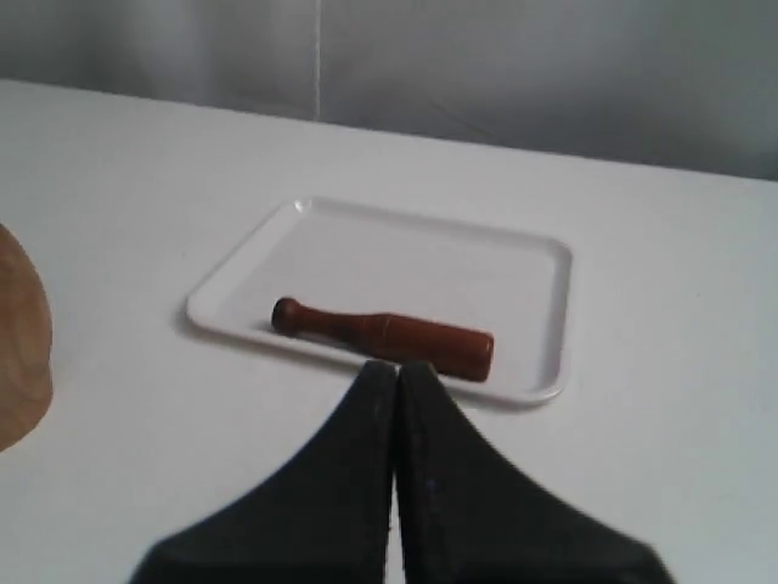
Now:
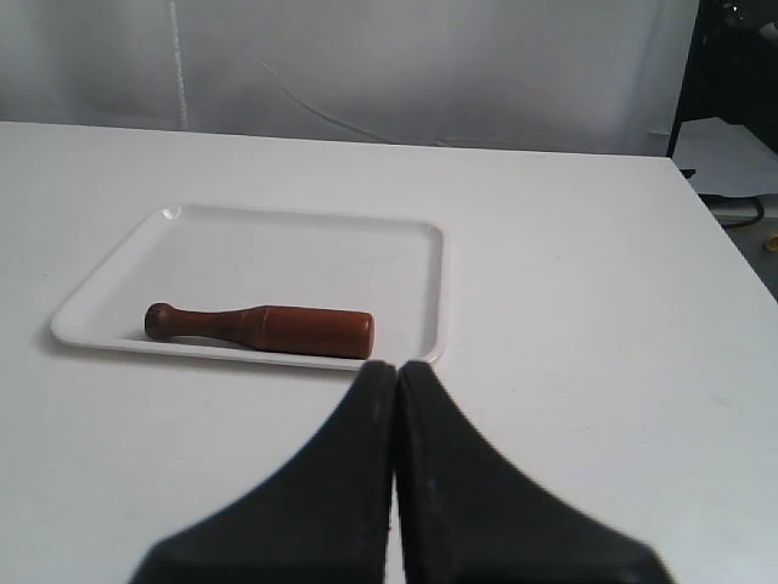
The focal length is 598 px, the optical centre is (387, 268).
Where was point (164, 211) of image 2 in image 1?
[296, 203]
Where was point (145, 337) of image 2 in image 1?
[271, 330]
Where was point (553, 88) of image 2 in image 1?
[706, 102]
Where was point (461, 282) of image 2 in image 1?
[589, 310]
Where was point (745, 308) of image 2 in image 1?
out of view
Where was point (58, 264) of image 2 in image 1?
[197, 247]
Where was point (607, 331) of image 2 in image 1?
[752, 386]
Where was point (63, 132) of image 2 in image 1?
[207, 115]
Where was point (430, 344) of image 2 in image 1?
[552, 377]
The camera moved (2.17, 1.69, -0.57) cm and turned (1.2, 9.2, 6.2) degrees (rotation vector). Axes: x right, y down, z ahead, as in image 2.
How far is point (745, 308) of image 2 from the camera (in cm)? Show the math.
In image 1: out of view, so can't triangulate
Estimated depth ≈ 45.8 cm
